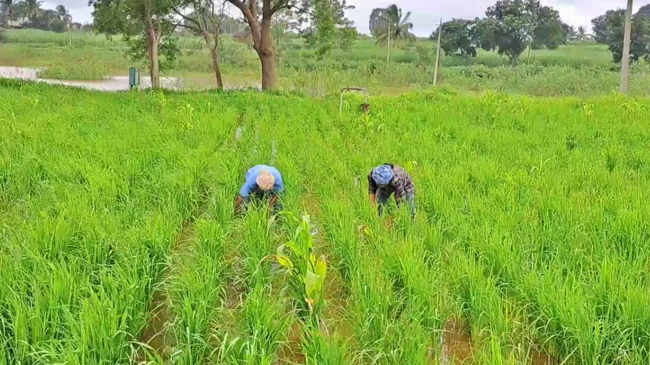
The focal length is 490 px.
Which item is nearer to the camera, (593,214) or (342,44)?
(593,214)

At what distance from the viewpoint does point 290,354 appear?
2367 millimetres

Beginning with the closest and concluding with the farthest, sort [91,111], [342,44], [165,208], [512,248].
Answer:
[512,248] → [165,208] → [91,111] → [342,44]

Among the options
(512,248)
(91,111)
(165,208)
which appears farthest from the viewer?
(91,111)

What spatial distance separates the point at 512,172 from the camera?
493 cm

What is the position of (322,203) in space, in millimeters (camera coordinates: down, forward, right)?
(167, 3987, -17)

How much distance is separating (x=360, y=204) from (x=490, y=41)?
3316cm

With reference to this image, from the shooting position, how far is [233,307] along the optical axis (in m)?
2.69

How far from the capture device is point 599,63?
2983 centimetres

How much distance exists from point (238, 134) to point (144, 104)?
3.97m

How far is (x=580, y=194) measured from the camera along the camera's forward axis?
400cm

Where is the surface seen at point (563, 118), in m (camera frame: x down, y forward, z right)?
(-1.18, 9.07, 4.41)

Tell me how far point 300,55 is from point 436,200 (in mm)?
29870

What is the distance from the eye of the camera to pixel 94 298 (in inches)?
85.9

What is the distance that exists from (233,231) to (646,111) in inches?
376

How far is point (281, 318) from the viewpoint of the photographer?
7.70 feet

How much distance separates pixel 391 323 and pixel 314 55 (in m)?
30.5

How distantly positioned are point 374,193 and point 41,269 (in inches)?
93.1

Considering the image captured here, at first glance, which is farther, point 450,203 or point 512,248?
point 450,203

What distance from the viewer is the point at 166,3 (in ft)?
42.3

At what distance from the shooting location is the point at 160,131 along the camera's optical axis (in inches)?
270

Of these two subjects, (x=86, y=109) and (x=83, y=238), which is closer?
(x=83, y=238)

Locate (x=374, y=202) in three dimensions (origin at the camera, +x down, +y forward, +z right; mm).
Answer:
(156, 3839, 389)
